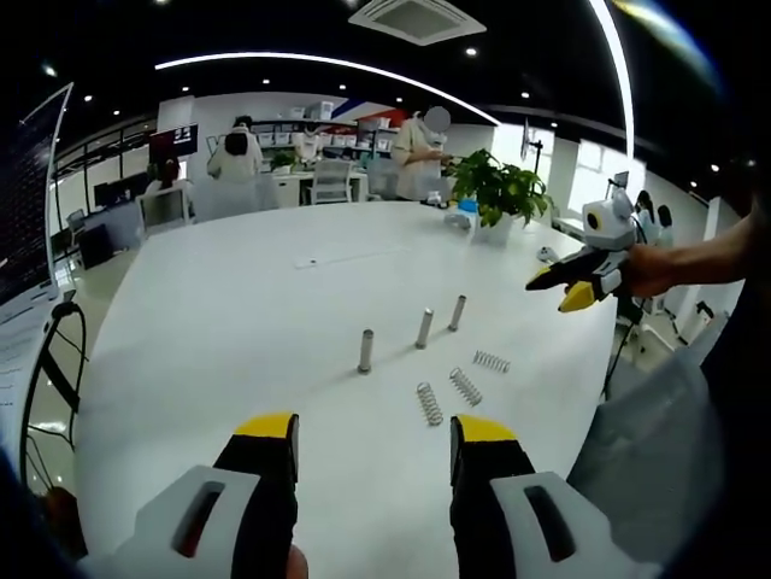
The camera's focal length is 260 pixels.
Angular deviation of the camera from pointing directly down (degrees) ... 61 deg
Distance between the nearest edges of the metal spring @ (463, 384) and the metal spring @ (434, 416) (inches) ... 1.3 inches
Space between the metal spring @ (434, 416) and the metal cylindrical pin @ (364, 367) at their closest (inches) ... 2.4 inches
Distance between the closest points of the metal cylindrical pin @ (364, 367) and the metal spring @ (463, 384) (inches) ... 3.9 inches
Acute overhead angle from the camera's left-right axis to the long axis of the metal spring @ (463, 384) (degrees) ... 63 deg
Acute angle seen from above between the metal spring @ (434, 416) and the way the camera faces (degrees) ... 13 deg
